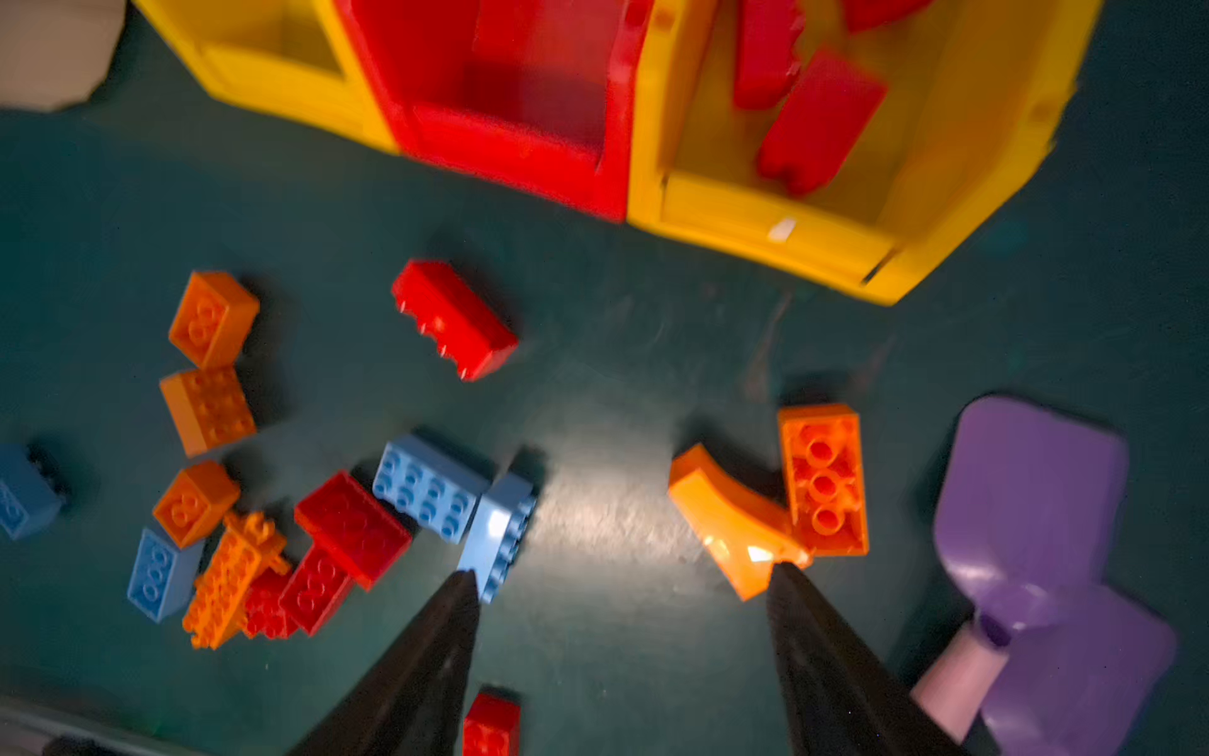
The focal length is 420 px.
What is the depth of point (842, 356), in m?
0.212
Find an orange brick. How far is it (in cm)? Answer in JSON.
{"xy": [216, 313], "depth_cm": 26.3}
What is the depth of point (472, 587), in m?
0.093
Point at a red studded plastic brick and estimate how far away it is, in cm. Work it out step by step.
Position in the image: (342, 515)
Opposite edges: (314, 491), (391, 565)
Apparent size = sqrt((391 - 314)**2 + (565 - 491)**2) = 107 px
Physical size ~ 6.5 cm
Depth = focal length * physical size / apparent size = 420 * 6.5 / 107 = 25.5 cm
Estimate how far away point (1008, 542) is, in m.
0.186
